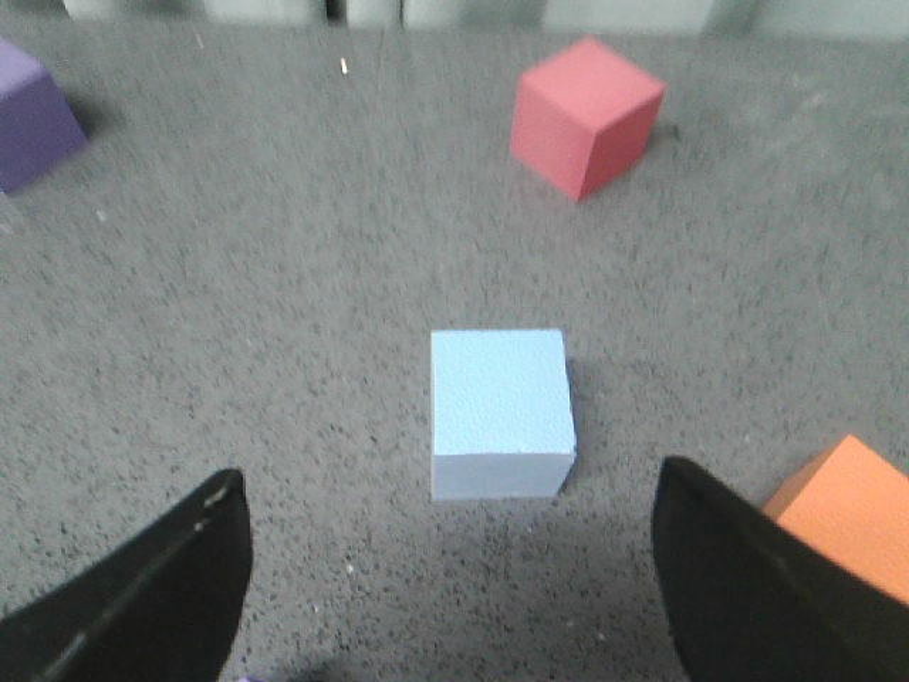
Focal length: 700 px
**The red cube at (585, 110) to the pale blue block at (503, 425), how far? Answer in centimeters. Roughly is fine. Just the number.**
20

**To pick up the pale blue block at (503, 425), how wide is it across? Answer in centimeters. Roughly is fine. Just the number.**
6

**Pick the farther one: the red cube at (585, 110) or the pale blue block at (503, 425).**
red cube

